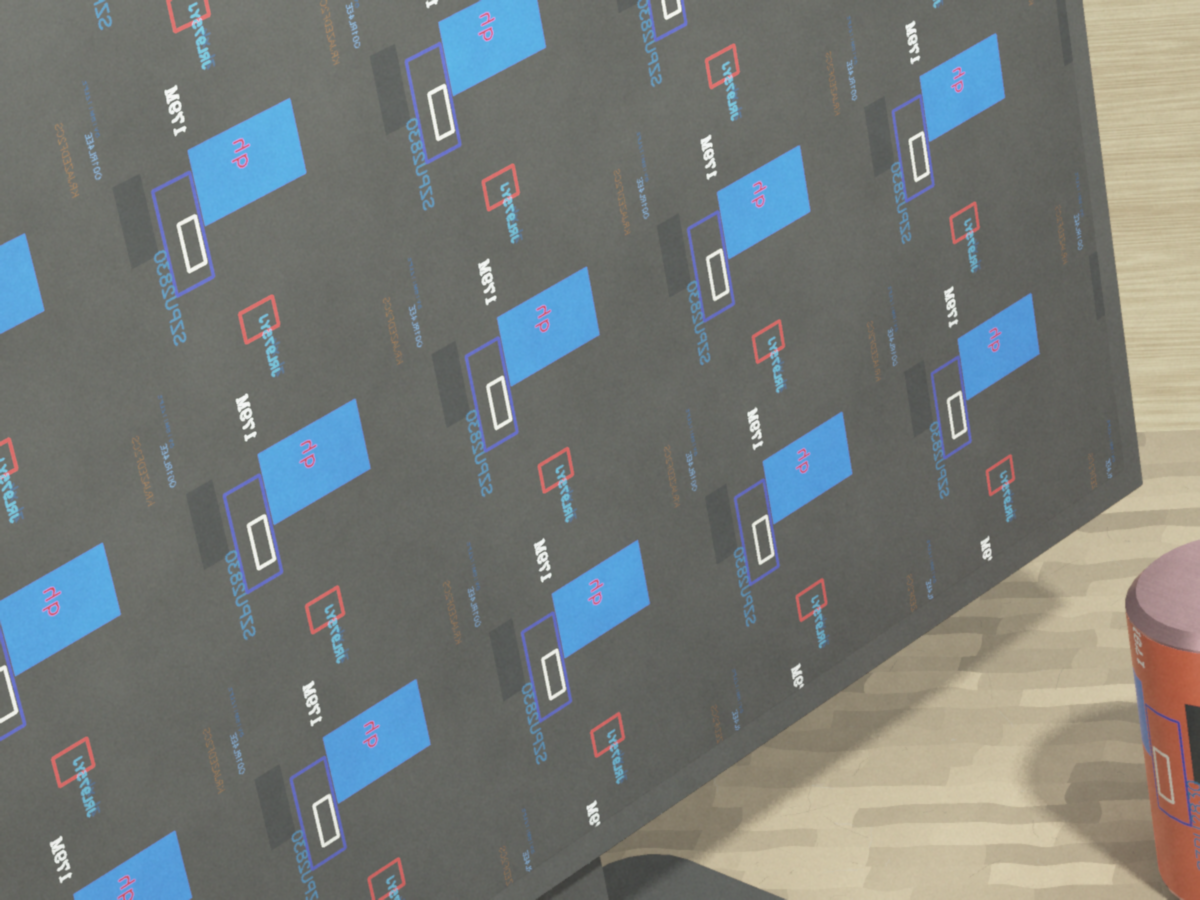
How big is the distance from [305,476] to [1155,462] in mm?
560

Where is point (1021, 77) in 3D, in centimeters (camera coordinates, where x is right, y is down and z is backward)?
(13.9, -12.3, -141.4)

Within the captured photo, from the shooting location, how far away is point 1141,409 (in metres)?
3.13

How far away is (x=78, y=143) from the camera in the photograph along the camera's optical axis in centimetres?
114.7

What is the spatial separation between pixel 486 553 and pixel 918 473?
0.19 m

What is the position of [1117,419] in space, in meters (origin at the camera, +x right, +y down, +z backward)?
(0.180, -0.011, -1.492)

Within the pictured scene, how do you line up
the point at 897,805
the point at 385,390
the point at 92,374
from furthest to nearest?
1. the point at 897,805
2. the point at 385,390
3. the point at 92,374

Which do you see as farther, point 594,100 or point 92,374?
point 594,100

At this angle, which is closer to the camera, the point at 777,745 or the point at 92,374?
the point at 92,374

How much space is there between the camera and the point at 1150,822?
147.3 cm

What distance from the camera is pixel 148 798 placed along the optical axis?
1.22 meters

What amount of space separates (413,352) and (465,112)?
0.07 meters

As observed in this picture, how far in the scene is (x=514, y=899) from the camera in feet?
4.37

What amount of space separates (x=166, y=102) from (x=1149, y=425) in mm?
2007

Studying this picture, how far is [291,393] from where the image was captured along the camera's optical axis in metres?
1.22

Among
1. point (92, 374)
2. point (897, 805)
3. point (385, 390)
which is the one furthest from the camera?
point (897, 805)

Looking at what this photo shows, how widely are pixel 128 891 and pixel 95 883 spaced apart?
0.01 m

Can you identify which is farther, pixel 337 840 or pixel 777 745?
pixel 777 745

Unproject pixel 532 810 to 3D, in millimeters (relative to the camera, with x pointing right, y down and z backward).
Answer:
(-21, 112, -1329)

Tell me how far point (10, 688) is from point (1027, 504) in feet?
1.40

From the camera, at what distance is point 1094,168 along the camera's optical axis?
145.2 cm

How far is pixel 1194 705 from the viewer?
1.37 meters

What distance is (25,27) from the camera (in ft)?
3.70
